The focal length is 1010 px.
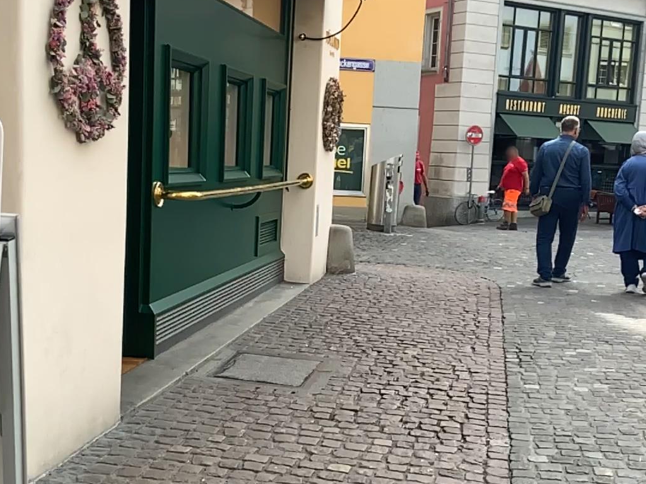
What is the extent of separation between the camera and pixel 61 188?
12.3ft

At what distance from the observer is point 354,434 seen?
4604mm

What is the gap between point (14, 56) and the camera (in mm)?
3413

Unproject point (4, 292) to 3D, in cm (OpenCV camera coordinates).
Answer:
(-55, 9, 174)

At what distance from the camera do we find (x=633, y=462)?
14.2 feet

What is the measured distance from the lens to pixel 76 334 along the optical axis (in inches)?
154

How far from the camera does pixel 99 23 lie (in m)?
3.93

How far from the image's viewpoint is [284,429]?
462 cm

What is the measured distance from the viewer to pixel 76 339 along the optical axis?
392cm

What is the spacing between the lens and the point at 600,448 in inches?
178
